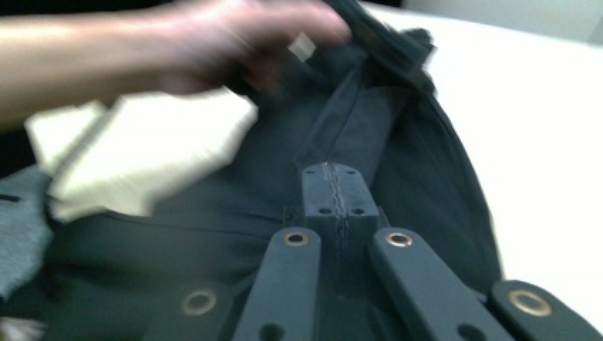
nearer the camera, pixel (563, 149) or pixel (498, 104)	pixel (563, 149)
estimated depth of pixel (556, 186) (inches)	9.3
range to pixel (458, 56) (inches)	15.8
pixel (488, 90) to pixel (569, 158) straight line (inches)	4.6
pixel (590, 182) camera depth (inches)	9.2
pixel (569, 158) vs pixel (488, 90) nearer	pixel (569, 158)
